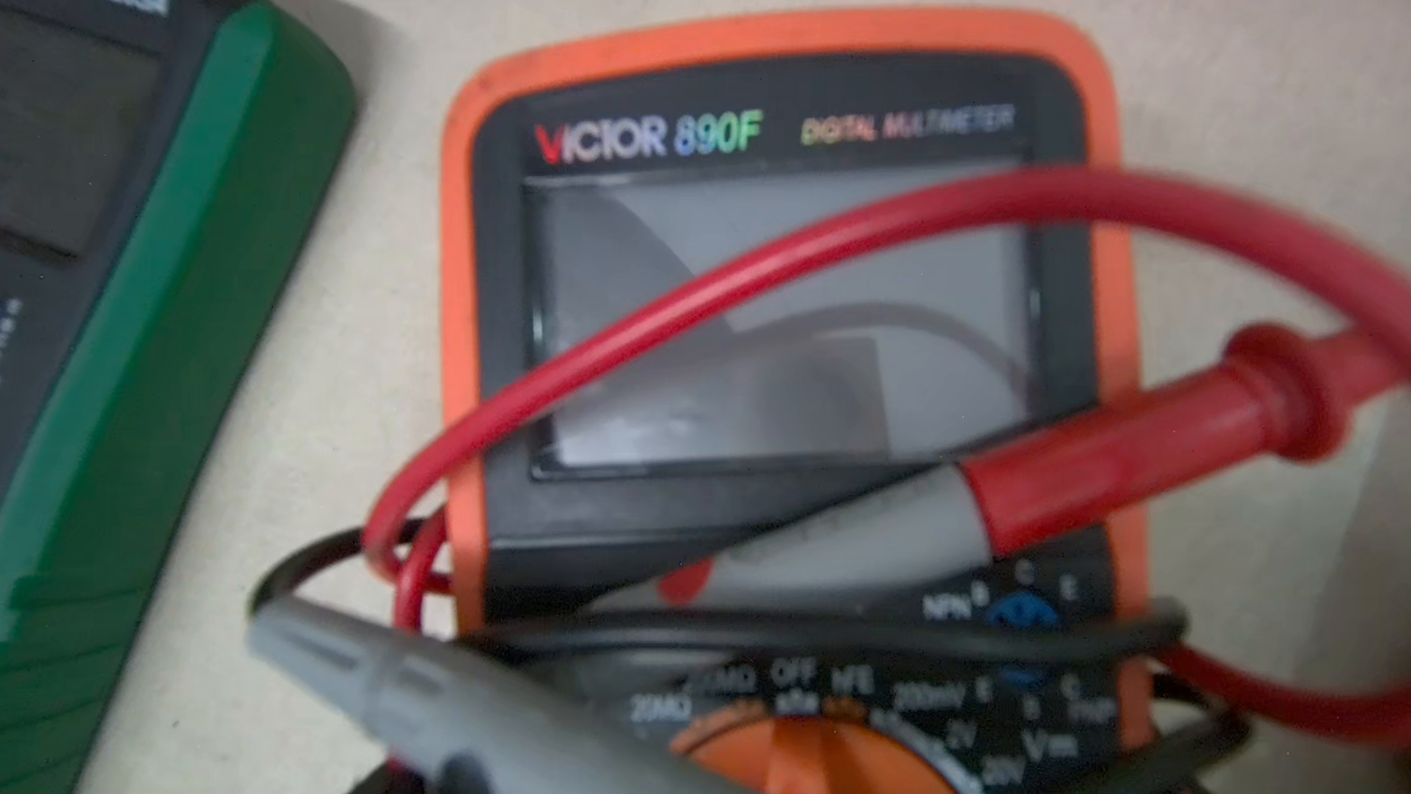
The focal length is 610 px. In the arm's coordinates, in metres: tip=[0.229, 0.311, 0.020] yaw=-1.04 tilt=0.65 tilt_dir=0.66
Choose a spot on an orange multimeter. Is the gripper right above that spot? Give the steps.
Orange multimeter: pixel (643, 152)
Spot straight below the gripper: (781, 729)
Offset right in the image ~ -0.011 m
Offset up in the image ~ 0.072 m
Image right, in the arm's axes = (cos(yaw), sin(yaw)) = (cos(-1.04), sin(-1.04)) = (0.506, -0.862)
Image up, in the arm's axes = (-sin(yaw), cos(yaw)) = (0.862, 0.506)
Move = offset right * image right + offset up * image up = -0.011 * (0.506, -0.862) + 0.072 * (0.862, 0.506) = (0.056, 0.046) m
Goal = tip + move = (0.229, 0.311) + (0.056, 0.046) = (0.285, 0.357) m
Distance to move = sqrt(0.056**2 + 0.046**2) = 0.072 m
Lined up (within 0.02 m)? 0.072 >= 0.02, so no
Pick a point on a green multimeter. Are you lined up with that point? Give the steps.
Green multimeter: pixel (140, 115)
Spot straight below the gripper: (781, 729)
Offset right in the image ~ -0.107 m
Offset up in the image ~ 0.096 m
Image right, in the arm's axes = (cos(yaw), sin(yaw)) = (cos(-1.04), sin(-1.04)) = (0.506, -0.862)
Image up, in the arm's axes = (-sin(yaw), cos(yaw)) = (0.862, 0.506)
Move = offset right * image right + offset up * image up = -0.107 * (0.506, -0.862) + 0.096 * (0.862, 0.506) = (0.029, 0.141) m
Goal = tip + move = (0.229, 0.311) + (0.029, 0.141) = (0.258, 0.452) m
Distance to move = sqrt(0.029**2 + 0.141**2) = 0.144 m
Lined up (within 0.02 m)? 0.144 >= 0.02, so no
